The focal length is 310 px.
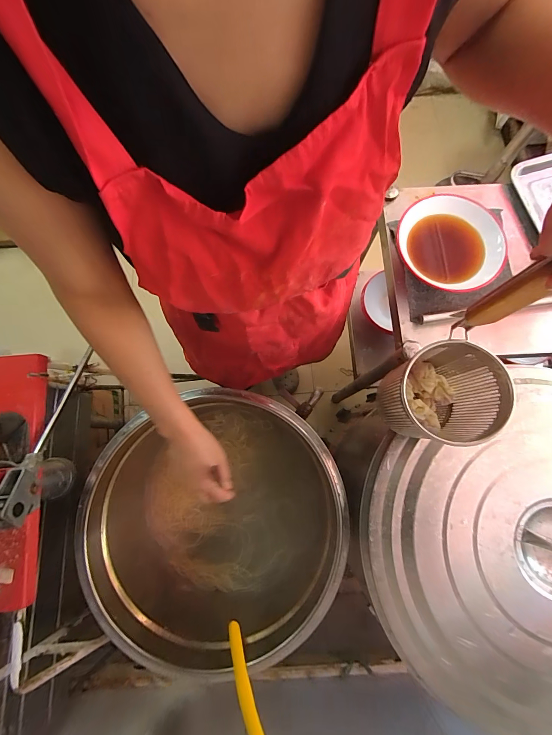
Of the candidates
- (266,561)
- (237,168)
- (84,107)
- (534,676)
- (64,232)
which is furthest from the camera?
(266,561)

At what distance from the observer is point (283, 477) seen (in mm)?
732

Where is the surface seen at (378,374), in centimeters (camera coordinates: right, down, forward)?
(24.7, 1.7, 75.5)

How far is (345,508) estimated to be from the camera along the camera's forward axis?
1.712 feet

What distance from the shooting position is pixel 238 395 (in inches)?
22.25

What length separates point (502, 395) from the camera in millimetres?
350

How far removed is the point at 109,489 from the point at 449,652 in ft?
1.88

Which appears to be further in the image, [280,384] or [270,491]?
[280,384]

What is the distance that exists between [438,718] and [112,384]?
3.610 feet

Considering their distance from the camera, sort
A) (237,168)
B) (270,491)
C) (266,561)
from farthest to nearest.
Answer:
(270,491) → (266,561) → (237,168)

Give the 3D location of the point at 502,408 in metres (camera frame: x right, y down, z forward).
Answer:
(0.251, 0.045, 0.347)

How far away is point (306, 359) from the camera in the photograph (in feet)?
2.62

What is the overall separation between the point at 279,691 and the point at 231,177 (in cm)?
109.1

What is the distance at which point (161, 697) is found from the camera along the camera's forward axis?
710mm

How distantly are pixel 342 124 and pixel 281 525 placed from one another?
0.70 m

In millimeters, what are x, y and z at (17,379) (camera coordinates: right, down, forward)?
(-369, 17, 447)

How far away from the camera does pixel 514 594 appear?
42.7 cm

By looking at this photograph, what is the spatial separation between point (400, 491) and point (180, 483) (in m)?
0.49

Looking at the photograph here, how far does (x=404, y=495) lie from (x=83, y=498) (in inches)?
19.85

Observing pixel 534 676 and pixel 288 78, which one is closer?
pixel 288 78

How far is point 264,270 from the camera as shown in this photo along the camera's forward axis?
28.7 centimetres

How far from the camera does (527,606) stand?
423mm
